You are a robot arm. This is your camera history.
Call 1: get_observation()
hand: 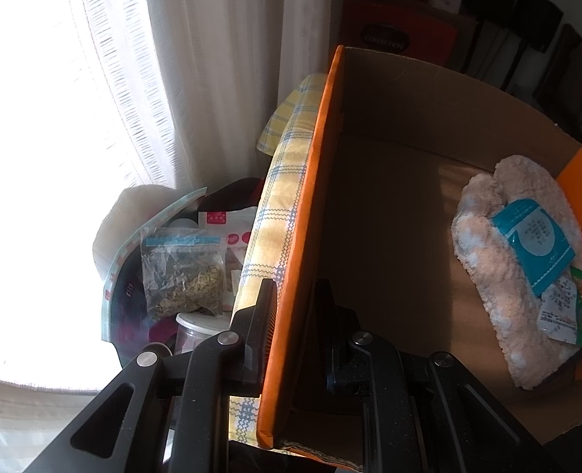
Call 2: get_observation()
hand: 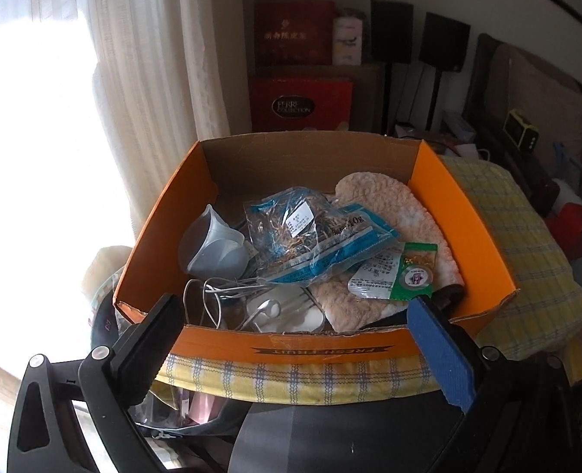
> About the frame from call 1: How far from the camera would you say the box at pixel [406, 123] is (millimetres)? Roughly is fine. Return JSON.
{"answer_mm": 212}
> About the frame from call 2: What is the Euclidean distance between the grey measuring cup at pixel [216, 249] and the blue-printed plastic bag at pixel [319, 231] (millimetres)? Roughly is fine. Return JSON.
{"answer_mm": 101}
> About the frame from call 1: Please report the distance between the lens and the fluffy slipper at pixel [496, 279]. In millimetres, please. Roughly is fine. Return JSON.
{"answer_mm": 139}
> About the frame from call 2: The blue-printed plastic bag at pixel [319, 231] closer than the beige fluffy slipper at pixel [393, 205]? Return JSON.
{"answer": true}
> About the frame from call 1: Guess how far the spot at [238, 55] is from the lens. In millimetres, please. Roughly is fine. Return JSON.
{"answer_mm": 273}
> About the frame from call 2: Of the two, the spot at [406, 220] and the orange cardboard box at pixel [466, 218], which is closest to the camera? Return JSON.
{"answer": "orange cardboard box at pixel [466, 218]"}
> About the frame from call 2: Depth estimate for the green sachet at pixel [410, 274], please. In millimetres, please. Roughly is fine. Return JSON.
{"answer_mm": 229}
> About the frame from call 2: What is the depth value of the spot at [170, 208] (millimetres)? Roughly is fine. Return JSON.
{"answer_mm": 260}
